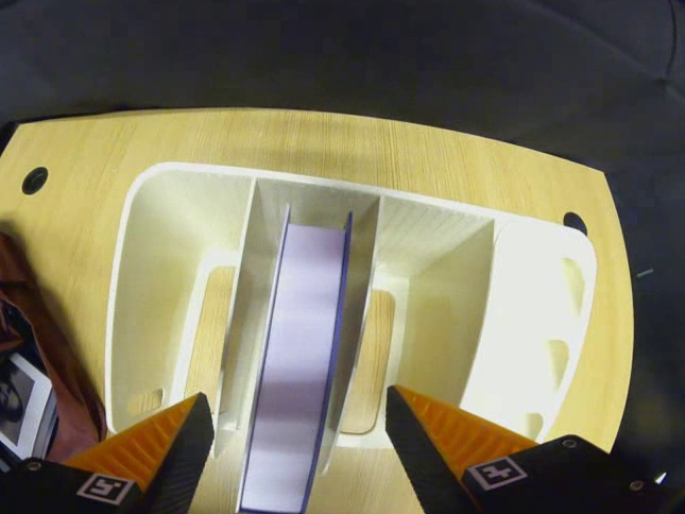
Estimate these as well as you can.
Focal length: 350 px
Question: Out of the upright book at 296,366 and the spot at pixel 276,216, which one is the farther away? Answer in a sentence.
Answer: Of the upright book at 296,366 and the spot at pixel 276,216, the one sitting further away is the spot at pixel 276,216.

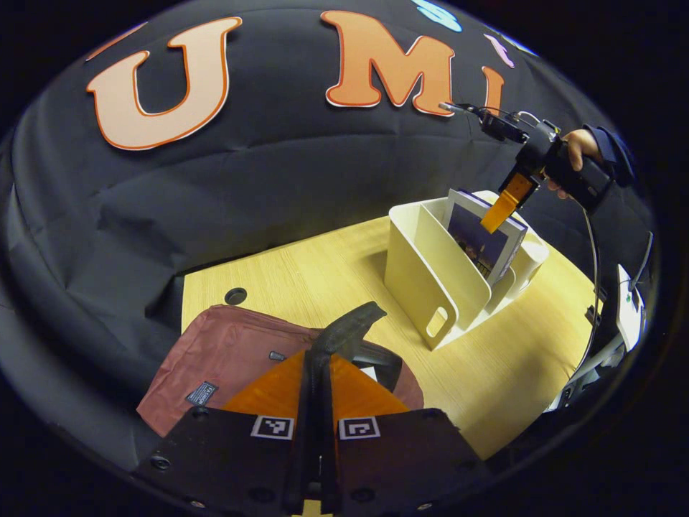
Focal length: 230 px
Question: Out of the maroon schoolbag at 219,352 and the tabletop at 298,276, which one is the farther away? Answer in a sentence.
Answer: Of the maroon schoolbag at 219,352 and the tabletop at 298,276, the one sitting further away is the tabletop.

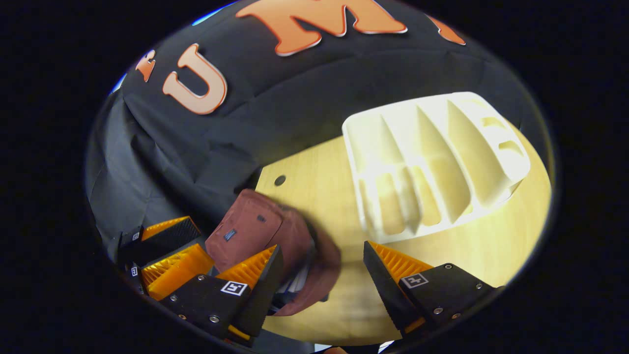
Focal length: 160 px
Question: Out of the spot at pixel 366,225 and the bookshelf at 432,157, which one is the farther away? Answer in a sentence.
Answer: Of the spot at pixel 366,225 and the bookshelf at 432,157, the one sitting further away is the bookshelf at 432,157.

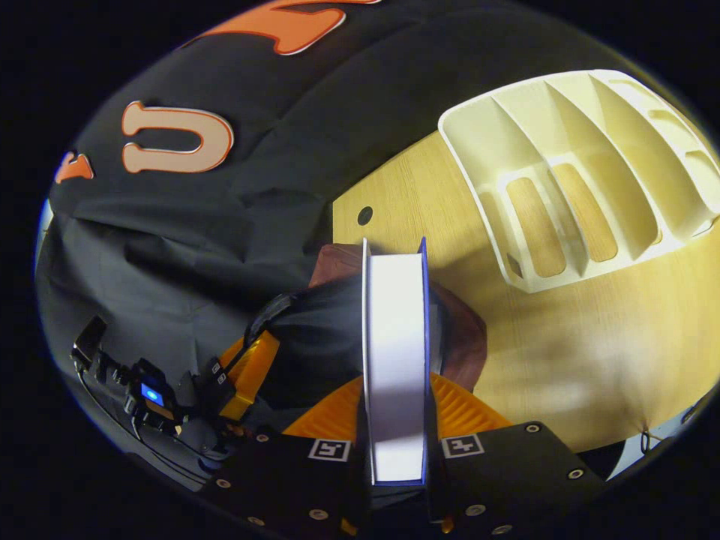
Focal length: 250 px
Question: Out of the spot at pixel 562,232 and the spot at pixel 215,170, which one is the farther away? Answer in a sentence.
Answer: Of the spot at pixel 562,232 and the spot at pixel 215,170, the one sitting further away is the spot at pixel 215,170.

